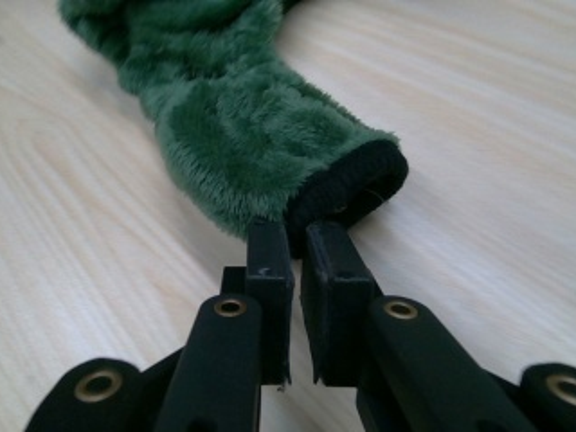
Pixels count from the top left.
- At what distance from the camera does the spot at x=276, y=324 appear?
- about 2.9 in
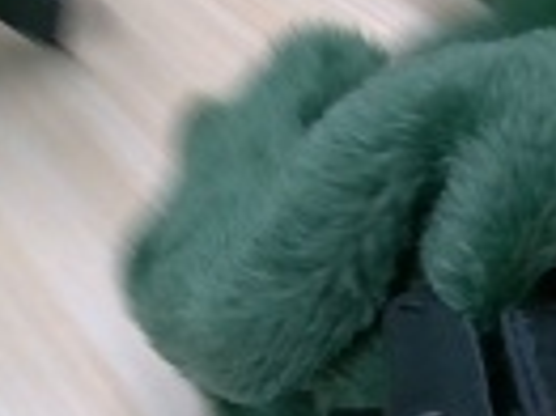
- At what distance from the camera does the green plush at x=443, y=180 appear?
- about 4.3 in
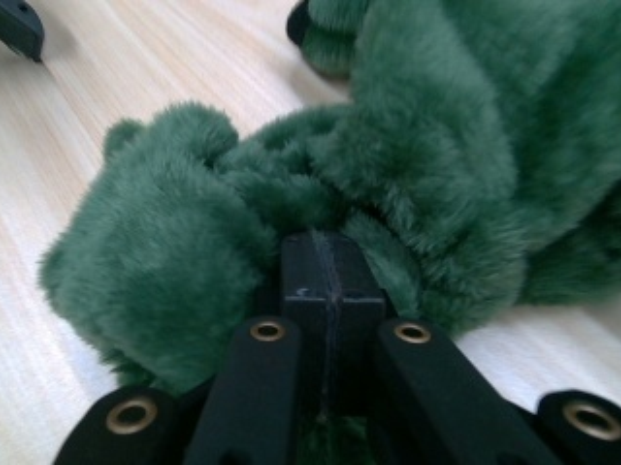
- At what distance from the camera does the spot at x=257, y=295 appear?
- about 3.3 in
